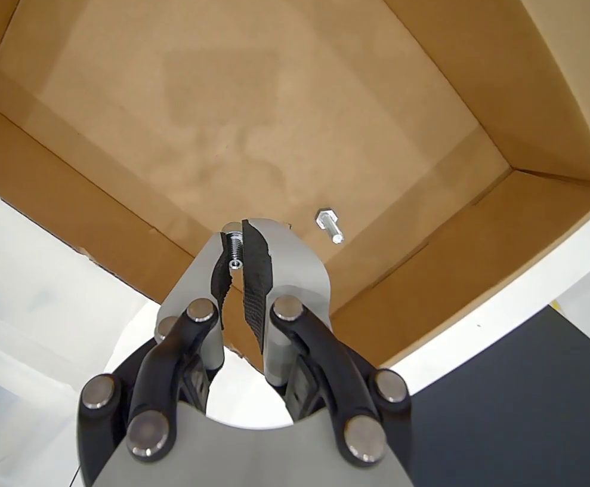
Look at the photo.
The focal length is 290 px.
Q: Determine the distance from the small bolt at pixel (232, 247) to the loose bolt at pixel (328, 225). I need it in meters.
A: It's about 0.091 m.
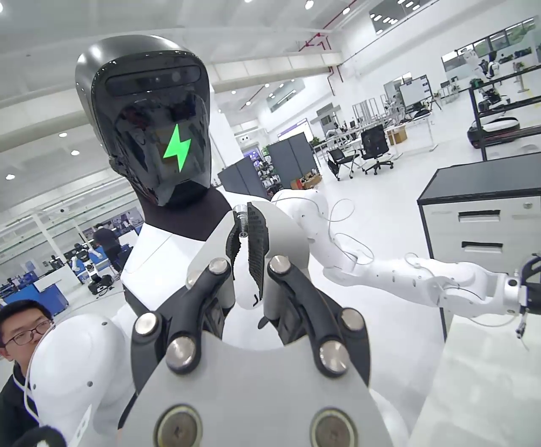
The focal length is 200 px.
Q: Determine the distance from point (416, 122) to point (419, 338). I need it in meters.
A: It's about 5.785 m.
